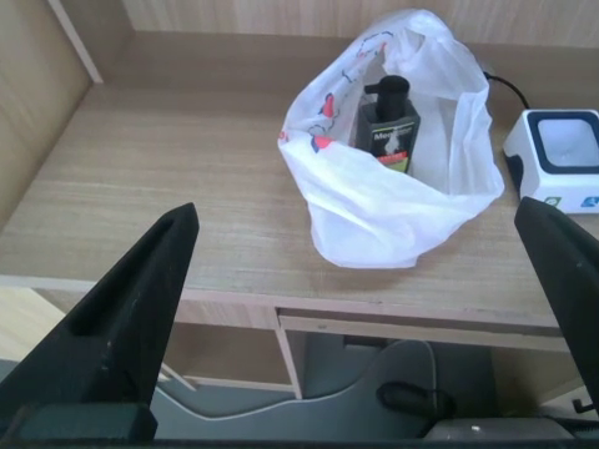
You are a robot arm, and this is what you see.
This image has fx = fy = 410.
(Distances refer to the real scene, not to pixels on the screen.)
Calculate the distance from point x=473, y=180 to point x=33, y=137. about 21.4 inches
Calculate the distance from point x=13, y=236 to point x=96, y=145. about 5.9 inches
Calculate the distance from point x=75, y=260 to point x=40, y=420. about 17.1 inches
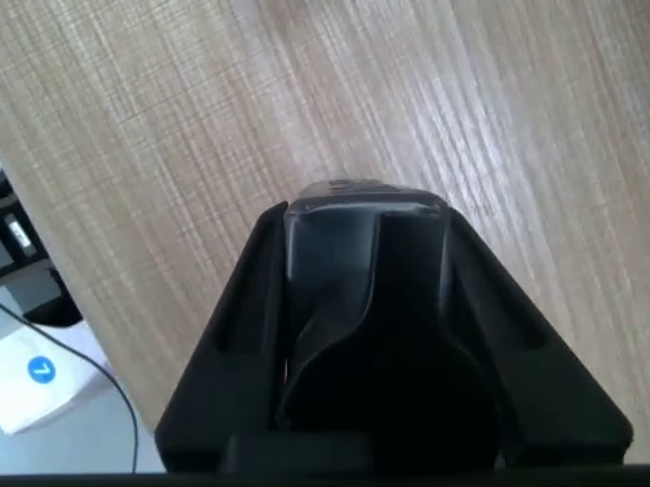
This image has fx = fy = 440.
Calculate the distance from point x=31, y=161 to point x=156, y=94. about 2.5 inches
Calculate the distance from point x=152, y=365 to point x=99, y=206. about 3.1 inches
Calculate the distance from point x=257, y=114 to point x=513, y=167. about 4.4 inches
